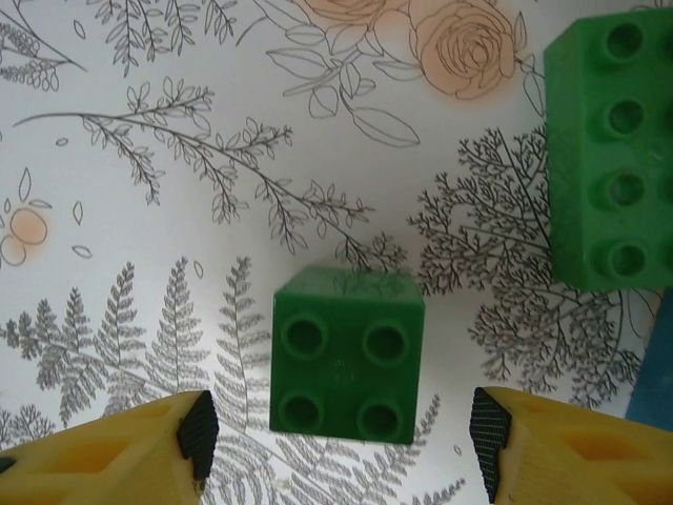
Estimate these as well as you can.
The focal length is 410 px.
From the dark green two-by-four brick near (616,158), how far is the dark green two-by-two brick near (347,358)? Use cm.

7.7

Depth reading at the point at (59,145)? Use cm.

12.7

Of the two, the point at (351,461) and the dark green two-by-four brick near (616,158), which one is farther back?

point at (351,461)

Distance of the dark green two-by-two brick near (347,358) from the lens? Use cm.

8.3

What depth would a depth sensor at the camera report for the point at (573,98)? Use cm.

9.7

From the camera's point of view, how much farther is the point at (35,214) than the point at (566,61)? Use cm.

3.1

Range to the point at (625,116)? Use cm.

9.2

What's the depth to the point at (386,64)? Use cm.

11.5

